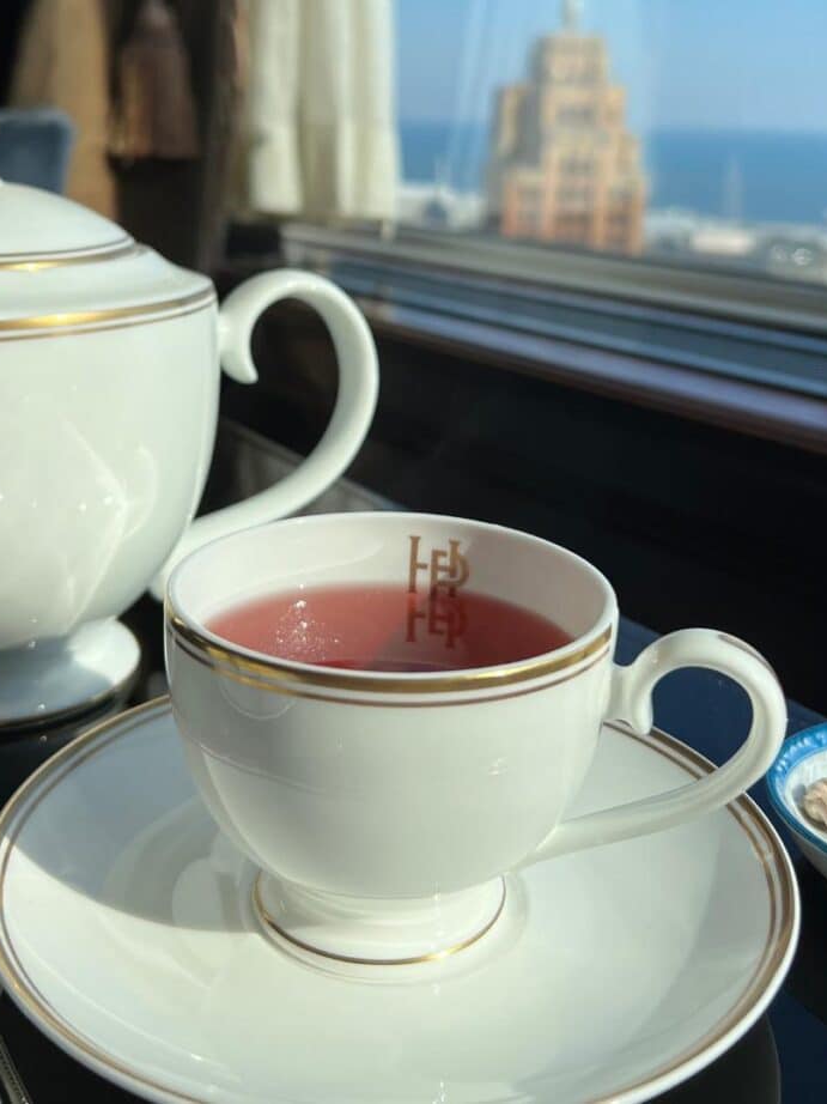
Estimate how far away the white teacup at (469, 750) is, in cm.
28.5
